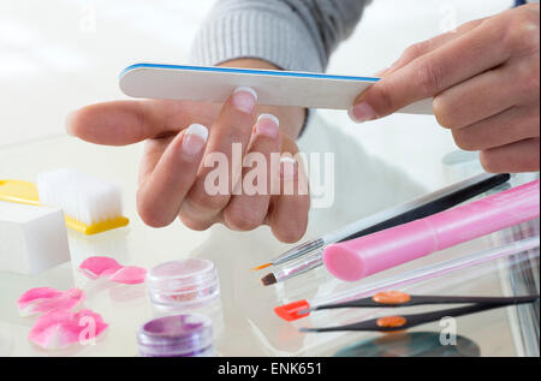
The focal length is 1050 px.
Q1. From the nail file at [251, 78], how far is the small glass jar at [177, 337]? (in mm) A rough figure will do. Spell it out.
A1. One hundred thirty-six millimetres

Q2. From this vantage point, how far off is pixel [221, 192]? (in mm) A rough figure will do. Spell it out.
A2. Five hundred fifty-six millimetres

Q3. Depth reading at the nail file at [251, 78]? (in mm) A rough figure will do. Spell it out.
A3. Four hundred ninety-five millimetres

